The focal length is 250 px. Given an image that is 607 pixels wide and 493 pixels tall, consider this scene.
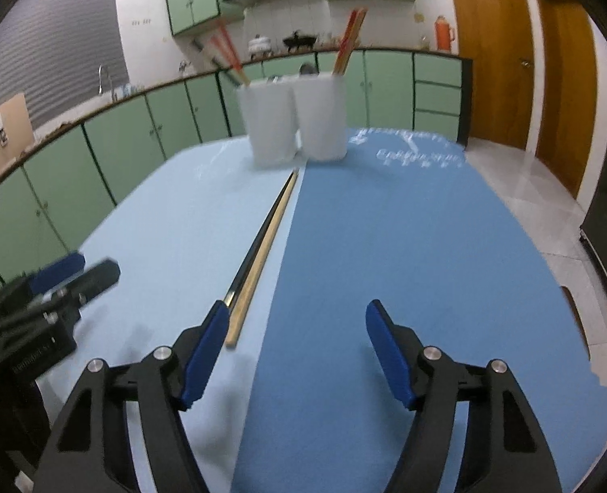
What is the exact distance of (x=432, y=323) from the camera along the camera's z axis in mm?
136

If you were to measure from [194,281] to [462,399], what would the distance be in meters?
0.195

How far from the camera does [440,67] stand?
1.220m

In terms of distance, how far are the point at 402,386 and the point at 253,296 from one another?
12.5 cm

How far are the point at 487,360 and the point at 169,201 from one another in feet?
1.253

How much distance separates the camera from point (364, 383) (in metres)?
0.116

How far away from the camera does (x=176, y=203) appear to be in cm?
29.9

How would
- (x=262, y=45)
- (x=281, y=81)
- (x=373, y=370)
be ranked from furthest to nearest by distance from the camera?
(x=262, y=45) → (x=281, y=81) → (x=373, y=370)

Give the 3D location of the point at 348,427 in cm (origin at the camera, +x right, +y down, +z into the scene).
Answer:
(2.3, 9.1, 9.9)

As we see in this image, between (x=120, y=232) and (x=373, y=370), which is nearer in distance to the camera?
(x=373, y=370)

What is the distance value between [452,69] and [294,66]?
1.215 meters

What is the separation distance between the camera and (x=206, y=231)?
23.9 centimetres

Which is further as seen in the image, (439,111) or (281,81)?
(439,111)

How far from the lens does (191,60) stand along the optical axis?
1947 millimetres

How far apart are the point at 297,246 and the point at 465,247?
146 millimetres

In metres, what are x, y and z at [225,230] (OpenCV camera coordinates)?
(-0.077, -0.016, 0.237)

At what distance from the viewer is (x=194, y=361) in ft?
0.232

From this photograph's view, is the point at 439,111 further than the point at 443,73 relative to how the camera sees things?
Yes

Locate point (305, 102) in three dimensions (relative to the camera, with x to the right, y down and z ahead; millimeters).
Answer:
(3, -187, 284)

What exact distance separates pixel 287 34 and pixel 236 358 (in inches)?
105.49

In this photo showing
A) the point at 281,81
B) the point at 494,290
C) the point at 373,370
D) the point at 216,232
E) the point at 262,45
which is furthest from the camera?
the point at 262,45

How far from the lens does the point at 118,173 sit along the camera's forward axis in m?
1.148

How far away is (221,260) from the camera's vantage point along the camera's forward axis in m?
0.204
